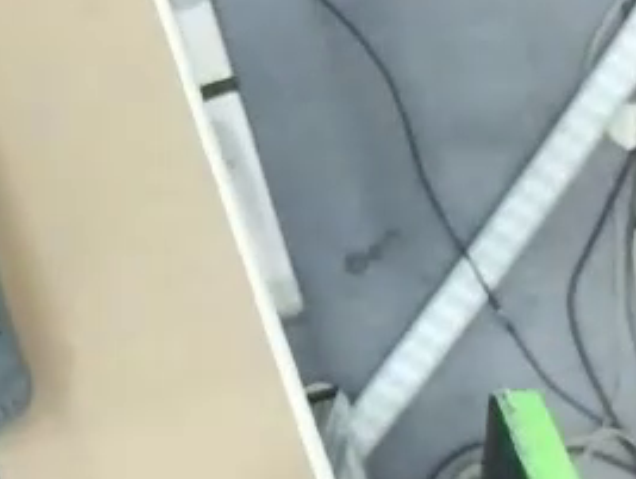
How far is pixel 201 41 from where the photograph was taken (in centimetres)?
126.9

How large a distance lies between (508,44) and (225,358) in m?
0.976

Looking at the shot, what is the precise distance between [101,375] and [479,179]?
949 mm

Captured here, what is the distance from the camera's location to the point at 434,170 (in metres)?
1.264

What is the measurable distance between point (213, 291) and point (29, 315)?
0.289 ft

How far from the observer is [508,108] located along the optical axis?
1.243m

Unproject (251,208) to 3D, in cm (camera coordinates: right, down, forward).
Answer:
(-9.8, -4.6, 127.8)

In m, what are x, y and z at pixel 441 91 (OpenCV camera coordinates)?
(0.182, -0.215, 1.252)

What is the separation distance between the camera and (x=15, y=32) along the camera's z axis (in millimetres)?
374

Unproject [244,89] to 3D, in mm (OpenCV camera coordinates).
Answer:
(-109, -224, 1282)

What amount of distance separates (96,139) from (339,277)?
36.79 inches

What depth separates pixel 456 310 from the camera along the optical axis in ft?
4.172

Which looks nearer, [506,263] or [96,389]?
[96,389]

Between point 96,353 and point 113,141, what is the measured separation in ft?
0.314

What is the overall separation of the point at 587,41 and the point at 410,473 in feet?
2.297

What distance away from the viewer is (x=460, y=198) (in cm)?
126.3

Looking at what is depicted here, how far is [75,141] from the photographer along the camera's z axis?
0.375m

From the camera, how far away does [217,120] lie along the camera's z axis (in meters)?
1.273

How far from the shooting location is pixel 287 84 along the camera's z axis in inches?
50.19
